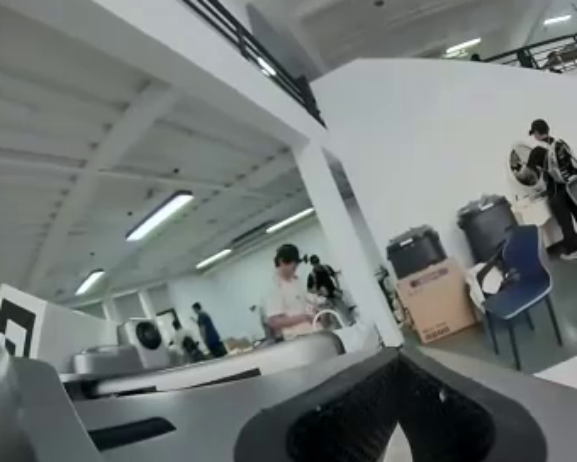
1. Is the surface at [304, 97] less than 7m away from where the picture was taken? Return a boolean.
true
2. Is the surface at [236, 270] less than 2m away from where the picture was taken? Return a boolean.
false
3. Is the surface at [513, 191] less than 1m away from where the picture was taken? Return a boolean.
false
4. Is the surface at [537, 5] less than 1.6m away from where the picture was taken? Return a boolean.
false
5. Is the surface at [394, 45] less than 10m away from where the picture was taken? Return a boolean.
true
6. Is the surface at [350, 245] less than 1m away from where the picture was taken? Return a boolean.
false
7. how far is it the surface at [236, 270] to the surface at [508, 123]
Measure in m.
5.14m
